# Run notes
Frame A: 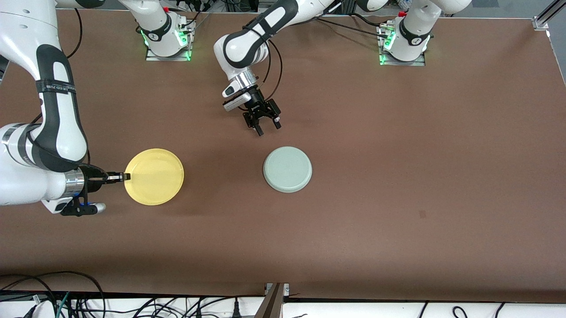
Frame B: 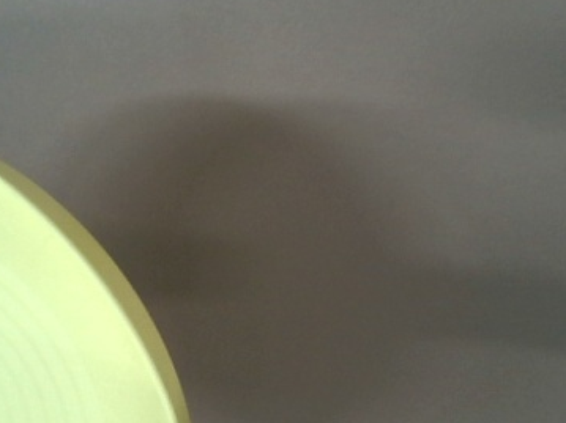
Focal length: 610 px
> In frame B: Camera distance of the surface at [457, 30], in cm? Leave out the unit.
24.5
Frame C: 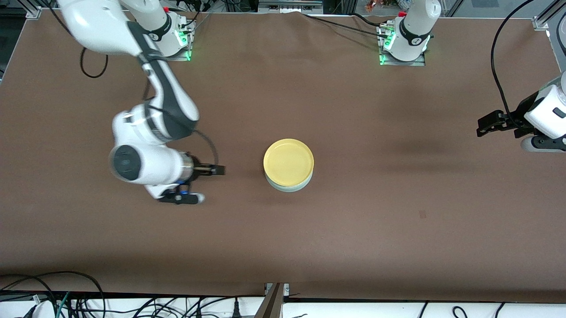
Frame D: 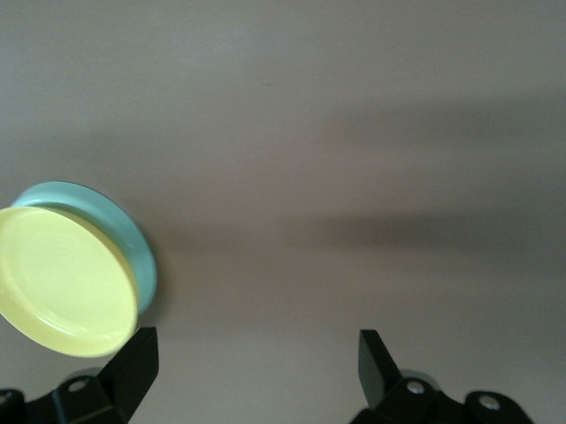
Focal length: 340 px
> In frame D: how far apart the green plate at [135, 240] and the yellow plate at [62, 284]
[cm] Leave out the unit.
10.4
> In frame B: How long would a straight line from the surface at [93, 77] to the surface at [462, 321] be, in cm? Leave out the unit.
20.3
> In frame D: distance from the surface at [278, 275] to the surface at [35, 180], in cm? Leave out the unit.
27.6
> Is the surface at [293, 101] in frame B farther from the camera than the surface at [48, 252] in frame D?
No.
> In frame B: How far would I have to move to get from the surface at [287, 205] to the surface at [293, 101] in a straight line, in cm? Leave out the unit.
4.7
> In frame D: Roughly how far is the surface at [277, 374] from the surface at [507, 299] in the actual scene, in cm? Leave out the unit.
25.5
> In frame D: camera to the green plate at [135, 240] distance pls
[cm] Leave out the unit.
35.0
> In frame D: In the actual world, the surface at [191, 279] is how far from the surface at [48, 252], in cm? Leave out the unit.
15.2
